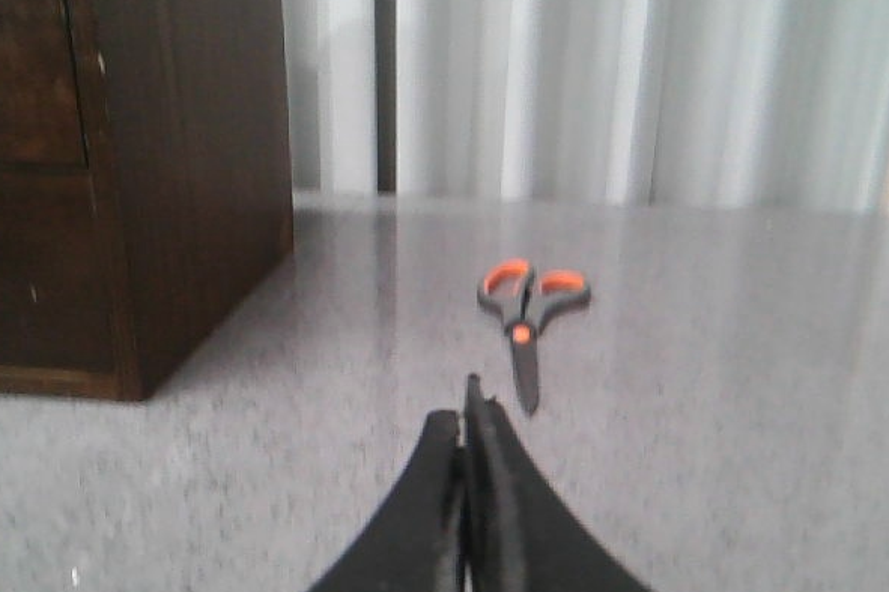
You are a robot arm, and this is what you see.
Left or right of the claw is the scissors at (x=525, y=308)?
Pretty sure it's right.
In gripper-forward terms, how far away is the scissors at (x=525, y=308) from the tips? A rough figure will do.
Approx. 35 cm.
